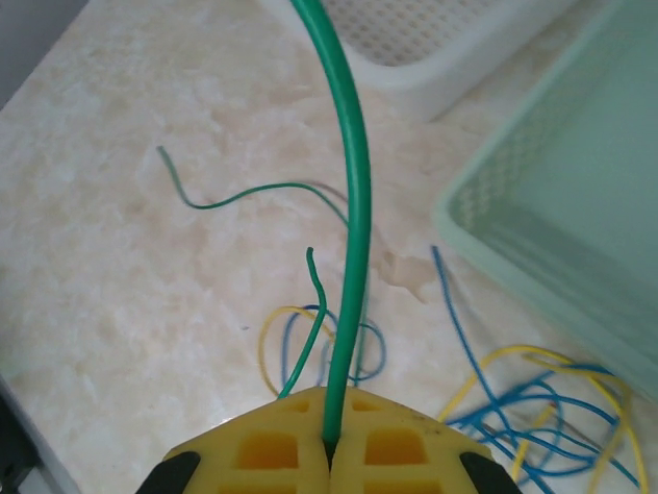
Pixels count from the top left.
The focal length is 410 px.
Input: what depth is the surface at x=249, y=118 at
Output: About 0.368 meters from the camera.
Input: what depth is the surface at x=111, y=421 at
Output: About 0.317 meters from the camera.
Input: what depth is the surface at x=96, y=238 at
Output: About 0.380 meters from the camera.
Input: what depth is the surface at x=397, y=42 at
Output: About 0.337 meters from the camera.
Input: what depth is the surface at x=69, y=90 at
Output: About 0.459 meters from the camera.
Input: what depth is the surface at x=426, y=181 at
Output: About 0.299 meters from the camera.
